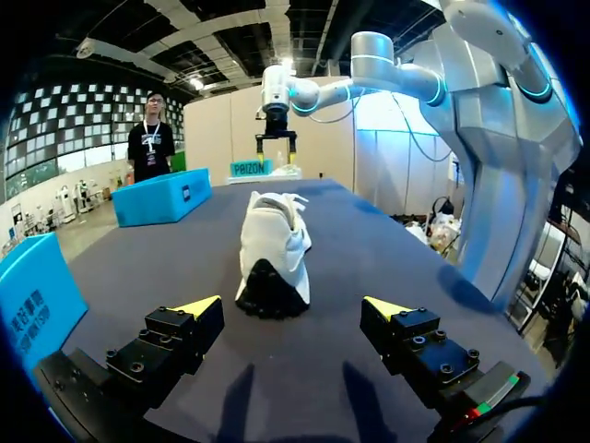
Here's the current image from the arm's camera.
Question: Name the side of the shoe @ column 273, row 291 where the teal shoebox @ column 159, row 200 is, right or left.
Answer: left

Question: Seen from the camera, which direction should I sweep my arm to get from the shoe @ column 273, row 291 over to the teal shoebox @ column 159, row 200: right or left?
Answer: left

